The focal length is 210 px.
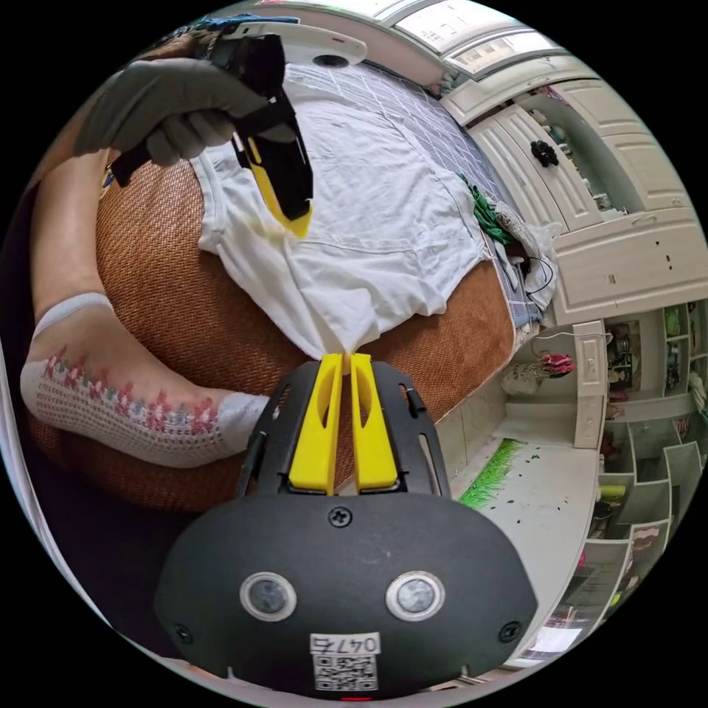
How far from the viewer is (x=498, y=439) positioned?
1.85 m

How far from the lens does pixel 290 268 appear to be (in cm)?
25.9

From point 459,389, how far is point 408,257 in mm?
332

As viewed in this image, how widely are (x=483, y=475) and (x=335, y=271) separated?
1993 millimetres

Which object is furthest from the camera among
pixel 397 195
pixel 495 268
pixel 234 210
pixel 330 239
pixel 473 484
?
pixel 473 484

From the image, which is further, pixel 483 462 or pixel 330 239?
pixel 483 462

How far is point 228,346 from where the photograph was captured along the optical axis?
228mm

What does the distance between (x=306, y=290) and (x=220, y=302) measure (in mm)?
114

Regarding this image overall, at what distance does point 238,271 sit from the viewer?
8.73 inches

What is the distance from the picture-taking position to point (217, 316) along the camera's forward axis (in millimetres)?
221

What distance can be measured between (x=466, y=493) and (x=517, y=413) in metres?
1.41

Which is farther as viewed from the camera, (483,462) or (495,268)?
(483,462)

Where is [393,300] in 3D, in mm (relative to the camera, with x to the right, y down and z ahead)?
(64, -104, 344)

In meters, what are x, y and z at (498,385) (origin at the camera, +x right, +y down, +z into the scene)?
(1.637, 0.276, 2.048)

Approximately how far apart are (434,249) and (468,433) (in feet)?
5.61

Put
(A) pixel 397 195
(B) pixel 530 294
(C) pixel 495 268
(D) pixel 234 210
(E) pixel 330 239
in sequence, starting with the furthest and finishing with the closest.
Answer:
(B) pixel 530 294 > (C) pixel 495 268 > (A) pixel 397 195 > (E) pixel 330 239 > (D) pixel 234 210

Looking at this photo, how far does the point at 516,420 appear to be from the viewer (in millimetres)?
2044

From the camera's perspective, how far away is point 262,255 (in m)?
0.23

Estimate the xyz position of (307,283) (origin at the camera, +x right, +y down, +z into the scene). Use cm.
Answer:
(-6.7, -10.7, 27.0)

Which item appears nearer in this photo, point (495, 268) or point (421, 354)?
point (421, 354)

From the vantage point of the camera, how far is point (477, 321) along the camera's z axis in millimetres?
565

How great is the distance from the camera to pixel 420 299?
0.38 meters

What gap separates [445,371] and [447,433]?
1.26 meters
